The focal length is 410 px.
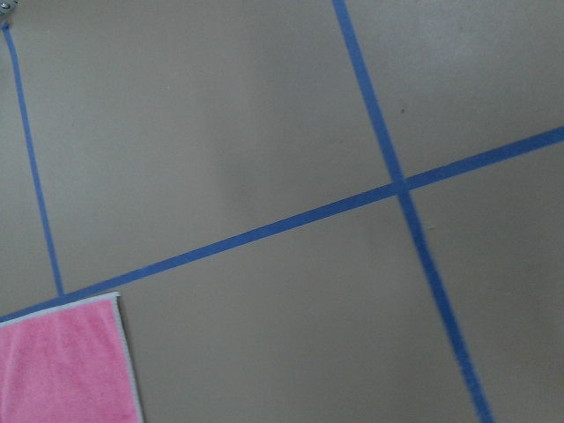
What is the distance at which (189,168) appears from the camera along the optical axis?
0.400 meters

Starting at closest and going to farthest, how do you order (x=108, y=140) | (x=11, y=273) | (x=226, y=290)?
(x=226, y=290) < (x=108, y=140) < (x=11, y=273)

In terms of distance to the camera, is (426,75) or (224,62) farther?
(224,62)

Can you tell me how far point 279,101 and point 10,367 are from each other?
17.89 inches

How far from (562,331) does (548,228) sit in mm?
70

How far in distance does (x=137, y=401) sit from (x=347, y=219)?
0.283 m

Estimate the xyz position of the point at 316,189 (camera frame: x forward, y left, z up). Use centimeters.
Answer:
(34.8, -3.0, 1.8)

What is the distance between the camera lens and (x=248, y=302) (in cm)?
36.9

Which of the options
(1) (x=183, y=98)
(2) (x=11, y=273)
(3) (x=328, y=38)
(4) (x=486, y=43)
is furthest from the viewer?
(2) (x=11, y=273)

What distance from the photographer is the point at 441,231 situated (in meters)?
0.308

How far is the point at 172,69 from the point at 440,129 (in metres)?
0.267

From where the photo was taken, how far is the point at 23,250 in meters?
0.491

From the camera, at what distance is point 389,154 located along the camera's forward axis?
0.326 meters

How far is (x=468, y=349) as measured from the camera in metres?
0.297

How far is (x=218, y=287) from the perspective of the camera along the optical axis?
1.254 feet

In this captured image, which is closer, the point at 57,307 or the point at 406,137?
the point at 406,137

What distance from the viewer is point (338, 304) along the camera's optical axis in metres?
0.336

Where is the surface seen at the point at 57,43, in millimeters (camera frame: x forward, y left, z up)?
(482, 267, 198)

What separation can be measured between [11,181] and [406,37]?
1.583ft

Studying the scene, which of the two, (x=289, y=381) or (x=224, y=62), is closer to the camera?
(x=289, y=381)

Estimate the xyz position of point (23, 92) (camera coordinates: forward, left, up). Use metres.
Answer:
(0.503, 0.321, 0.147)

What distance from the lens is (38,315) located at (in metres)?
0.476

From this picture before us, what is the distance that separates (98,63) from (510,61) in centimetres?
40.9
